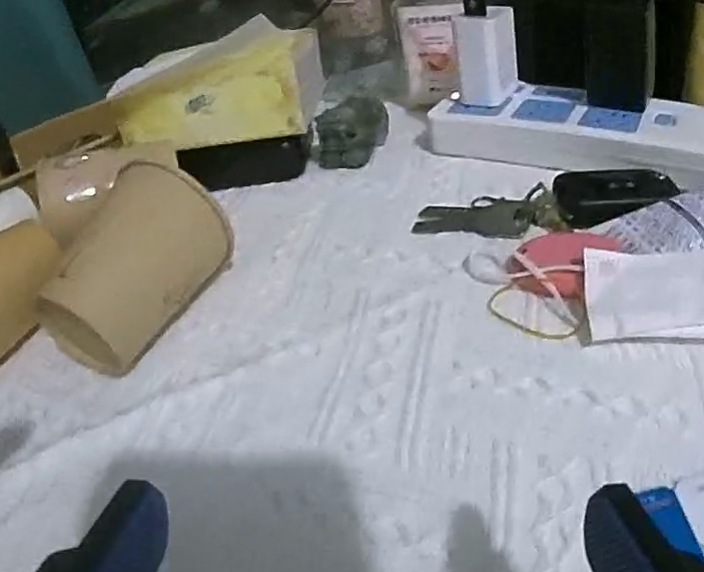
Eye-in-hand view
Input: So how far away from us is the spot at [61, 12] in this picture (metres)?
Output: 0.423 metres
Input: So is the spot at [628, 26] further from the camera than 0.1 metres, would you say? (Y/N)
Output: Y
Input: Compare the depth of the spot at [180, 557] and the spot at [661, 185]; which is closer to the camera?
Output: the spot at [180, 557]
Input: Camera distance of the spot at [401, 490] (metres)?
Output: 0.196 metres
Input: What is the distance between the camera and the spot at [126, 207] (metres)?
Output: 0.272 metres
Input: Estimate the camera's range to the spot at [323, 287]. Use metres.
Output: 0.299 metres
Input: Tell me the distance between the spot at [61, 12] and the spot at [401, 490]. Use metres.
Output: 0.448 metres
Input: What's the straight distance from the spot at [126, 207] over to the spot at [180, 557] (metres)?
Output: 0.160 metres
